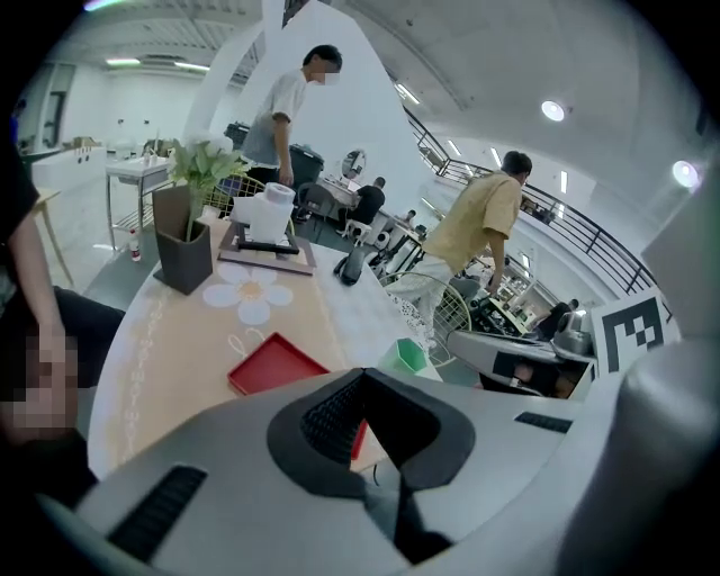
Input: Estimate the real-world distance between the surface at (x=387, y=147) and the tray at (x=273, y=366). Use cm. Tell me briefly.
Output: The Euclidean distance from the surface at (x=387, y=147) to the tray at (x=273, y=366) measures 395.3 cm.
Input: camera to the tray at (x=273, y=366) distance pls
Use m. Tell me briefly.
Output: The tray at (x=273, y=366) lies at roughly 0.221 m from the camera.
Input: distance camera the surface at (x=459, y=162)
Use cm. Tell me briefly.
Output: The surface at (x=459, y=162) lies at roughly 399.0 cm from the camera.
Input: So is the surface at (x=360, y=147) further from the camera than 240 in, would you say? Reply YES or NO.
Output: NO.
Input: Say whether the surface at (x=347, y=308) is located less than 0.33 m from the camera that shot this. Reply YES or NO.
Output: NO.
